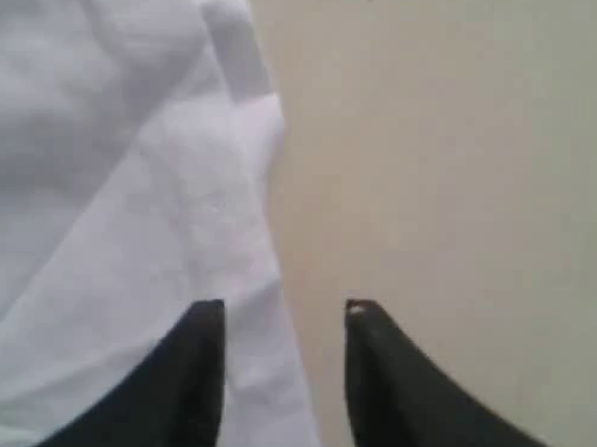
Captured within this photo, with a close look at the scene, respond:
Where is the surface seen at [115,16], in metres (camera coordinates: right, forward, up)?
(-0.055, 0.173, 0.062)

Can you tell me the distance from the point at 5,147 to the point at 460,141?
13.7 cm

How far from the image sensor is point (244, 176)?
0.604ft

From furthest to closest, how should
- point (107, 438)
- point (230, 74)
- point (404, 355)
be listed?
point (230, 74) > point (404, 355) > point (107, 438)

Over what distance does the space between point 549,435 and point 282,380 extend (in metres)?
0.091

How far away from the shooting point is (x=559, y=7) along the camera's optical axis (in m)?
0.187

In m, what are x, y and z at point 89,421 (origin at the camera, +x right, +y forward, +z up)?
(-0.026, 0.075, -0.025)

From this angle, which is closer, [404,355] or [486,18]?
[404,355]

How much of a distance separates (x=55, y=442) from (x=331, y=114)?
13.5 centimetres

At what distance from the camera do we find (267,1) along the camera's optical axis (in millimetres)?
179

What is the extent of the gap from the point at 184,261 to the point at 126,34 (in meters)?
0.072

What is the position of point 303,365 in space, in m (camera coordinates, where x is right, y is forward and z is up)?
(0.001, 0.191, -0.045)

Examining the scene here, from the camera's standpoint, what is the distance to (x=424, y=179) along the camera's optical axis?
18.9cm

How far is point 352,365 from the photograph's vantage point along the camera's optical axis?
0.111 m

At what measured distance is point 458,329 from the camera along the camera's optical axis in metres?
0.195

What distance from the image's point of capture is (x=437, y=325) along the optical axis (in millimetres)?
194

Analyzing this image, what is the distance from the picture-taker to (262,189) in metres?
0.185

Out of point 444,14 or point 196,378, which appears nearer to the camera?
point 196,378

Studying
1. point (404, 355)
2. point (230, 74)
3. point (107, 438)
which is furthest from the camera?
point (230, 74)

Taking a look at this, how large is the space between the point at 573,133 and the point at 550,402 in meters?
0.088

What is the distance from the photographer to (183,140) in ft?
0.595

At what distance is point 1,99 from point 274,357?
10.9 cm
